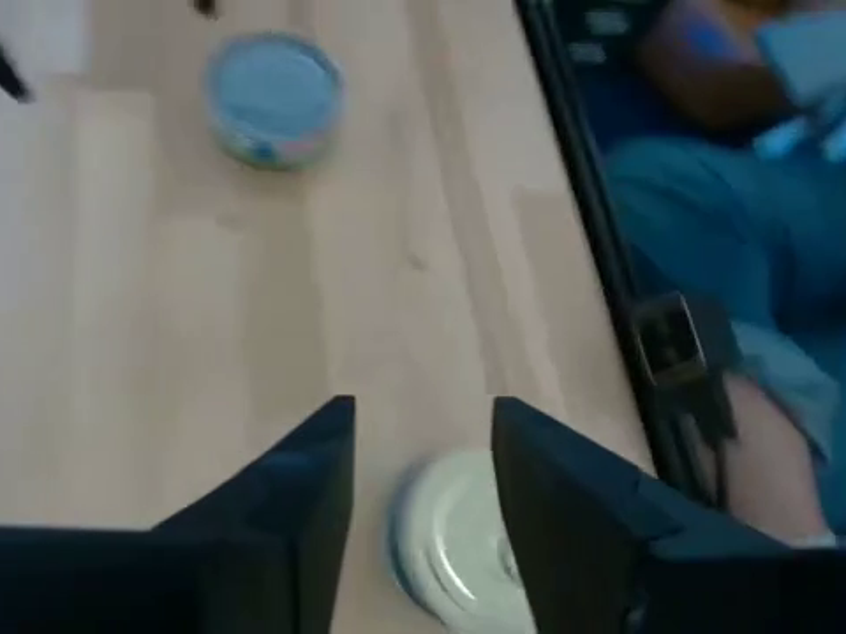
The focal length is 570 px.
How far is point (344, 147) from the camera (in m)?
0.38
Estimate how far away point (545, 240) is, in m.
0.38
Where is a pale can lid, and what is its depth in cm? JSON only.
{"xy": [453, 536], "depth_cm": 24.8}
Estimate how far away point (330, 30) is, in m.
0.42
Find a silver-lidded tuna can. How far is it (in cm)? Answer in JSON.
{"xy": [272, 95], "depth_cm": 35.5}
